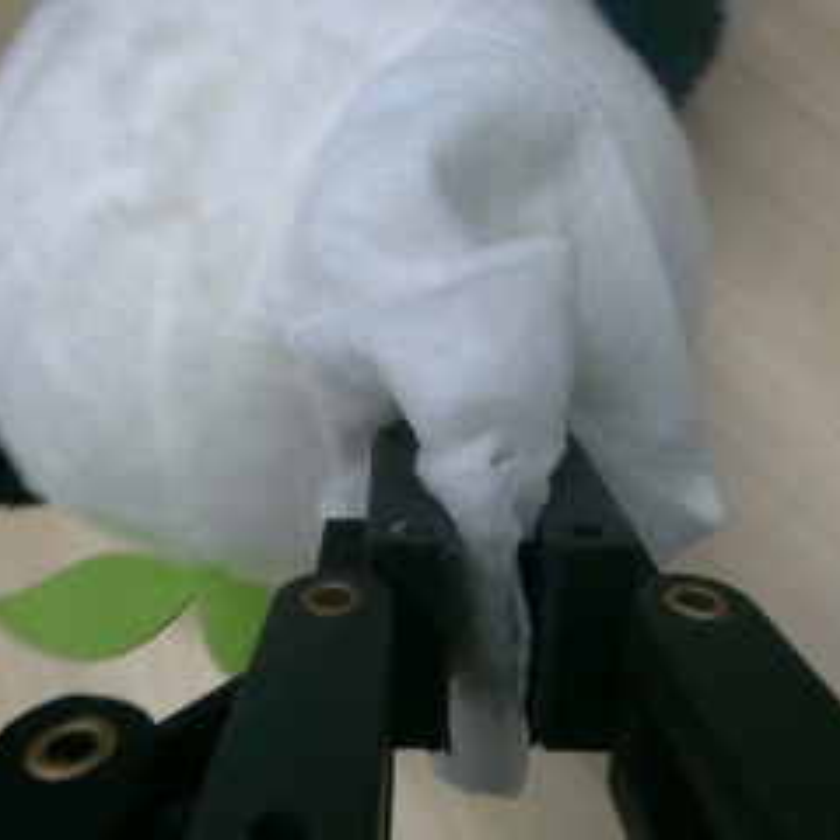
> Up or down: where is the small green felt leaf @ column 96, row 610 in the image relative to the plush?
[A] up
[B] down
B
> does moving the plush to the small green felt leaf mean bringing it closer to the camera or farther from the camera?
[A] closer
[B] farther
B
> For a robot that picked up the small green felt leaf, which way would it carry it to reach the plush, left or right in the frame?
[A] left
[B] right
B
